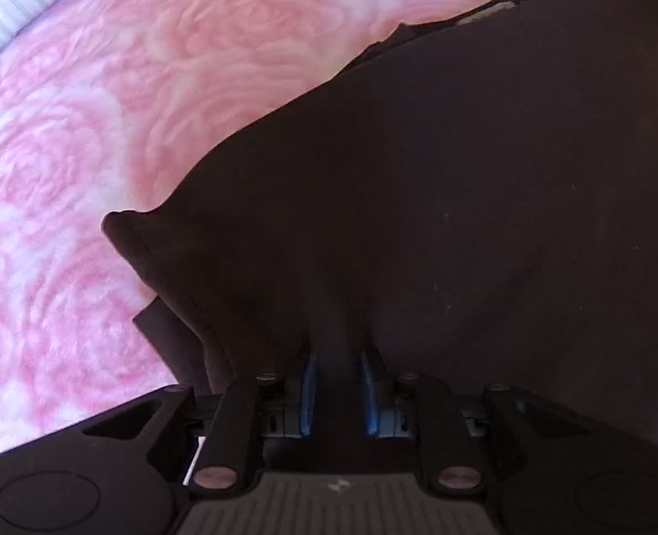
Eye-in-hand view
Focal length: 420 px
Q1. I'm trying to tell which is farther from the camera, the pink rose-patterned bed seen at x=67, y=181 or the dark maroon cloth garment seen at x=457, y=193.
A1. pink rose-patterned bed

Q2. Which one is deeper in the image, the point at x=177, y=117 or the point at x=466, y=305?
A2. point at x=177, y=117

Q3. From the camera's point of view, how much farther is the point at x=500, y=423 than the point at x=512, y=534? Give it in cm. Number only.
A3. 3.2

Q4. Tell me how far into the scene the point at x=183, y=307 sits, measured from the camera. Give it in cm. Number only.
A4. 15.7

